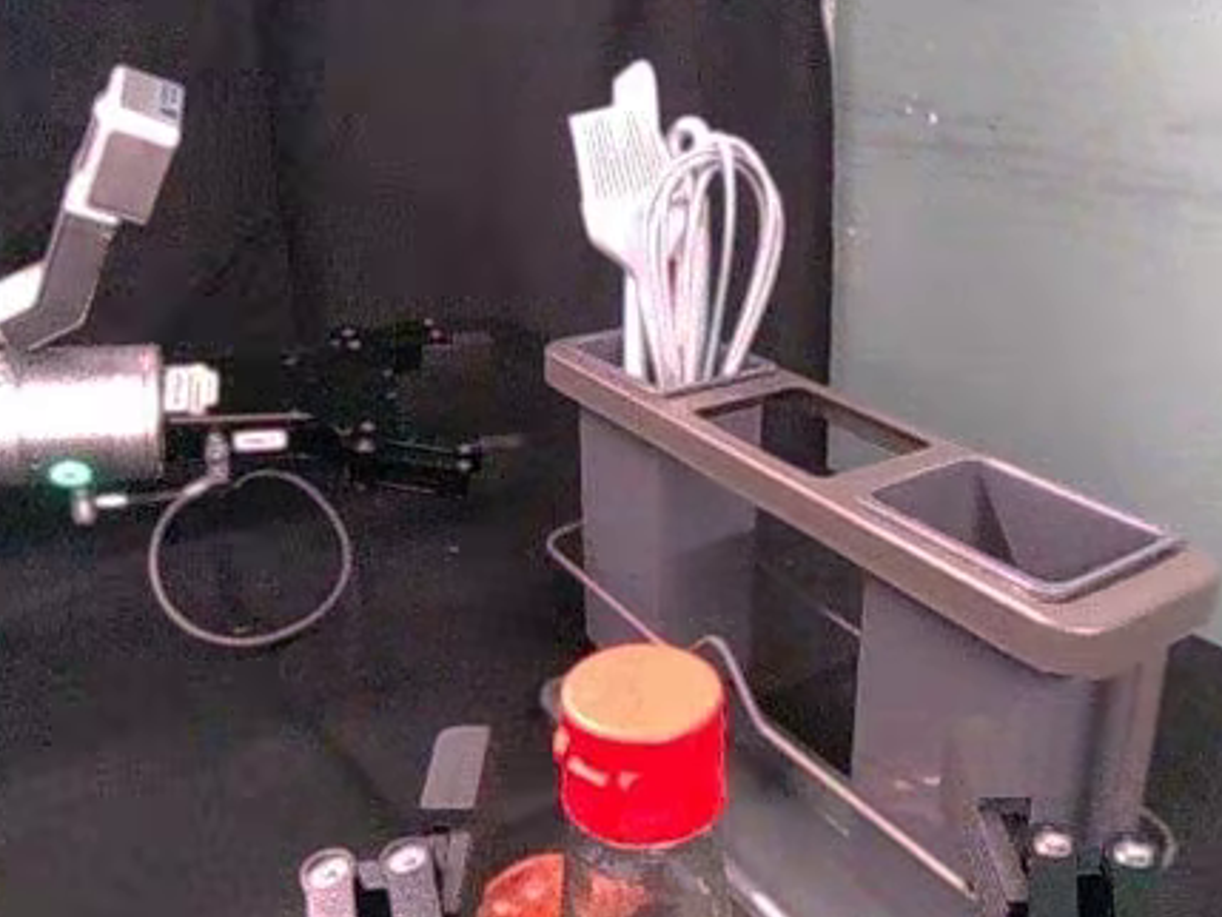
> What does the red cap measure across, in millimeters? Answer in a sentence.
For the red cap, the width is 29 mm.
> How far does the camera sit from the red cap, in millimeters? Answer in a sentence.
The red cap lies at roughly 182 mm from the camera.
